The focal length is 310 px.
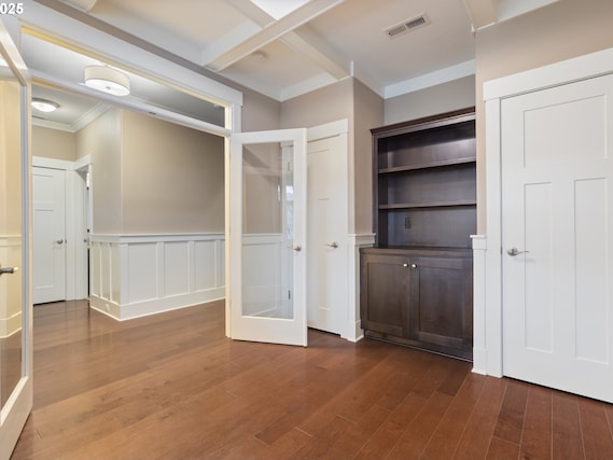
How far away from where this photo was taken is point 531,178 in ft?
7.08

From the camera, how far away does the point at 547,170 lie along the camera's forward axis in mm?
2098

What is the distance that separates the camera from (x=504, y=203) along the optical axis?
227cm

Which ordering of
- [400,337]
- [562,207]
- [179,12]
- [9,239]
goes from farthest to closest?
[400,337]
[179,12]
[562,207]
[9,239]

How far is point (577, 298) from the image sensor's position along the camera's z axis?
2002 millimetres

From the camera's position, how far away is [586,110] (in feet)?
6.44

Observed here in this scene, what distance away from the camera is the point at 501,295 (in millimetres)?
2284

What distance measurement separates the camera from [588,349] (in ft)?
6.46

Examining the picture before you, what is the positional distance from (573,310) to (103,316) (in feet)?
16.3

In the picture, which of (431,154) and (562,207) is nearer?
(562,207)

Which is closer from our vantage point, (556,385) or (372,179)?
(556,385)

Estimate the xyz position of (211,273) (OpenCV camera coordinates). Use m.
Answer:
(-1.48, 0.67, 4.99)

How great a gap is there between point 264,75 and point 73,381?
3.21 metres

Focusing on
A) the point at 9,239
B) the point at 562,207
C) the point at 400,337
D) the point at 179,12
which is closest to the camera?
the point at 9,239

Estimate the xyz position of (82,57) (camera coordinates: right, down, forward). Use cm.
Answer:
(-221, -170, 320)

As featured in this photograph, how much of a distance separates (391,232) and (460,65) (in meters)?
1.85

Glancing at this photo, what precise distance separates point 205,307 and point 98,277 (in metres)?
1.54

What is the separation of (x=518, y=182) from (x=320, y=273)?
2.03 metres

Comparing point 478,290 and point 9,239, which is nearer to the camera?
point 9,239

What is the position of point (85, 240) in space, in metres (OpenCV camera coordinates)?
(-3.66, 0.18, 5.38)

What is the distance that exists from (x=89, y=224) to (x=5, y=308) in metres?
3.99

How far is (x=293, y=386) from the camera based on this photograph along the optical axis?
88.7 inches

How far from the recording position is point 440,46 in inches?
111
